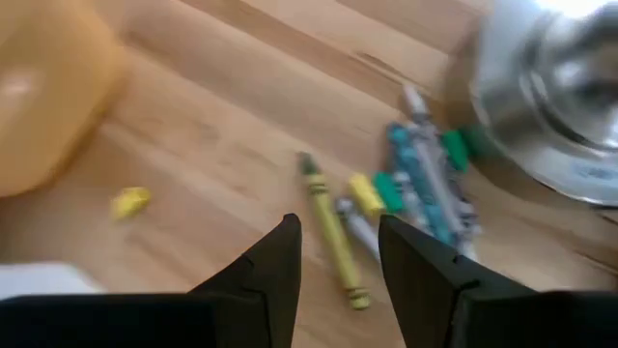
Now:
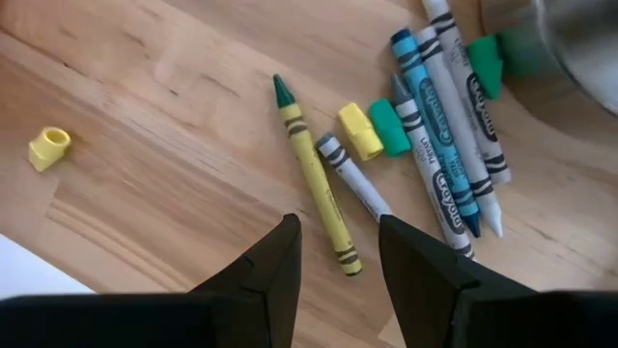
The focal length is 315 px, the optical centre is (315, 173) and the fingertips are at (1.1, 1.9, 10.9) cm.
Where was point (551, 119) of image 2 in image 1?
[506, 186]
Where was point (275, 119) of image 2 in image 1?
[301, 184]
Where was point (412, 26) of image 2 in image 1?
[402, 121]
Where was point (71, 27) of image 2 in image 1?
[159, 116]
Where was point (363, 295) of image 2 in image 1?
[371, 329]
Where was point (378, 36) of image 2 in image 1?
[375, 126]
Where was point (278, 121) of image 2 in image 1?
[304, 185]
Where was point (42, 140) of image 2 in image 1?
[128, 196]
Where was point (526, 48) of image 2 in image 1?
[480, 139]
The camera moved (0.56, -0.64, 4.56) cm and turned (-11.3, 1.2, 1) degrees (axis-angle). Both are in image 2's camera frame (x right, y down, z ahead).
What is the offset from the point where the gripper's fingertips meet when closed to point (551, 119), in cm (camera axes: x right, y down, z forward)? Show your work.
In image 1: (506, 186)
Lens distortion: small
With the camera's turn undone = (506, 186) rotated by (11.3, -1.2, -1) degrees = (499, 120)
Disparity in x = 499 - 551 = -52 px
Pixels from centre = 499 - 315 = 184 px
Depth = (focal length * move right - pixels from centre * move ahead) / disparity = (315 * 0.56 - 184 * 4.56) / (-52) = (176.4 - 839.04) / (-52) = -662.64 / (-52) = 12.7 cm
Right of the camera = (x - centre x) * depth / focal length = (551 - 315) * 12.7 / 315 = 9.5 cm
Down from the camera = (y - centre y) * depth / focal length = (119 - 173) * 12.7 / 315 = -2.2 cm
Offset = (right, down, depth) - fingertips = (9.5, -2.2, 12.7) - (1.1, 1.9, 10.9) = (8.4, -4.1, 1.8) cm
Between the fingers? no
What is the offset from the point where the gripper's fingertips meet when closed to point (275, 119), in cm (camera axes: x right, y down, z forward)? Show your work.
In image 1: (301, 184)
Lens distortion: small
With the camera's turn undone = (301, 184) rotated by (11.3, -1.2, -1) degrees = (294, 122)
Disparity in x = 294 - 275 = 19 px
Pixels from centre = 294 - 315 = -21 px
Depth = (focal length * move right - pixels from centre * move ahead) / disparity = (315 * 0.56 - (-21) * 4.56) / 19 = (176.4 - (-95.76)) / 19 = 272.16 / 19 = 14.3 cm
Right of the camera = (x - centre x) * depth / focal length = (275 - 315) * 14.3 / 315 = -1.8 cm
Down from the camera = (y - centre y) * depth / focal length = (119 - 173) * 14.3 / 315 = -2.5 cm
Offset = (right, down, depth) - fingertips = (-1.8, -2.5, 14.3) - (1.1, 1.9, 10.9) = (-2.9, -4.4, 3.4) cm
Between the fingers? no
